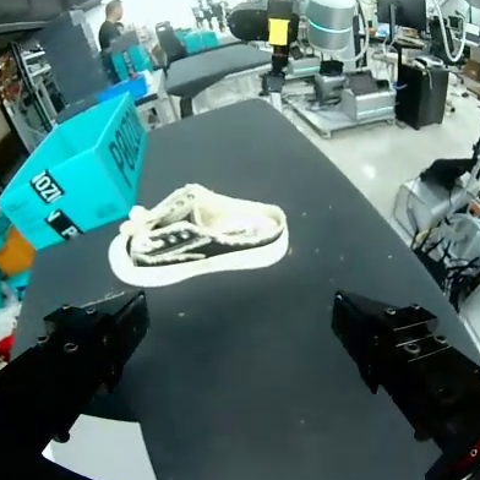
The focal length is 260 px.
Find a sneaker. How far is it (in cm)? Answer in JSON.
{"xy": [200, 232], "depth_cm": 28.3}
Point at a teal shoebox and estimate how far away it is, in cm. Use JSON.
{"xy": [77, 183], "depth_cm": 40.1}
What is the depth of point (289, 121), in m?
0.627
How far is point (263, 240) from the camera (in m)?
0.316
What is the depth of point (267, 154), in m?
0.529
